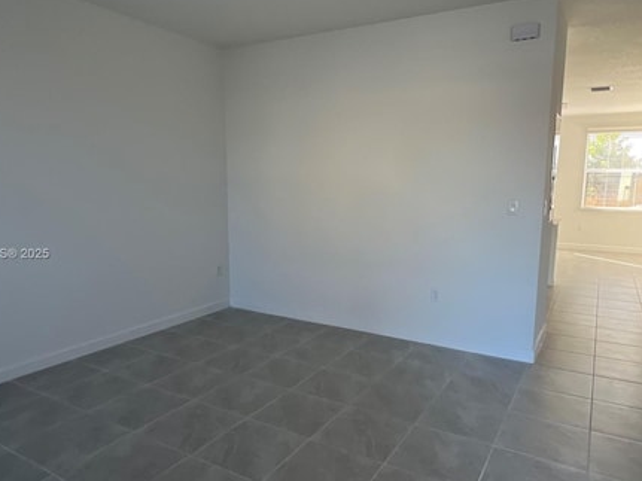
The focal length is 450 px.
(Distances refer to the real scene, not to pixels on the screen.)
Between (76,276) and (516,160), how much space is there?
11.4 ft

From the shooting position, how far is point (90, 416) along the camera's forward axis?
2726mm

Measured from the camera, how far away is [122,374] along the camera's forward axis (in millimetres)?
3308

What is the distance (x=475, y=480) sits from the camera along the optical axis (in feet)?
6.88

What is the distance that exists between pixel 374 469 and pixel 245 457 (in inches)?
26.3

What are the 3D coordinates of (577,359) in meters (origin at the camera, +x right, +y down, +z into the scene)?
(2.06, 0.96, 3.52)

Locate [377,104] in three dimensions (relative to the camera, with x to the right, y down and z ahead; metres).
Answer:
(0.49, -1.16, 3.90)

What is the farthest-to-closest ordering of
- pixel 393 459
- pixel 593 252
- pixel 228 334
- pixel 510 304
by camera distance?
pixel 593 252 > pixel 228 334 > pixel 510 304 > pixel 393 459

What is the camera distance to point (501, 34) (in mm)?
3318

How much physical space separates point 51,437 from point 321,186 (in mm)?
2839

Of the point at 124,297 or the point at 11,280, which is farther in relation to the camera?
the point at 124,297

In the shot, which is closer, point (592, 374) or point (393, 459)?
point (393, 459)

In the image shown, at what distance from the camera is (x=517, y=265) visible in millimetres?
3419

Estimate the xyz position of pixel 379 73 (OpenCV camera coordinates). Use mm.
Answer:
(499, -1405, 3855)

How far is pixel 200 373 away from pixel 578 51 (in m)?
4.66

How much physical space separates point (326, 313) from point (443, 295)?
121cm

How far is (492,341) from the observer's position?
11.8 ft

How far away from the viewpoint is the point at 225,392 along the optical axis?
3.03 metres

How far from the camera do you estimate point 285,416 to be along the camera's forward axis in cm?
271

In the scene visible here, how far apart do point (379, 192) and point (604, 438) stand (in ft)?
7.98

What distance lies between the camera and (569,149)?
8.90 meters

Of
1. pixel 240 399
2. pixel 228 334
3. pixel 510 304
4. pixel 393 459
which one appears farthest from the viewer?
pixel 228 334

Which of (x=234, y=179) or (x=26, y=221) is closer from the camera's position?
(x=26, y=221)
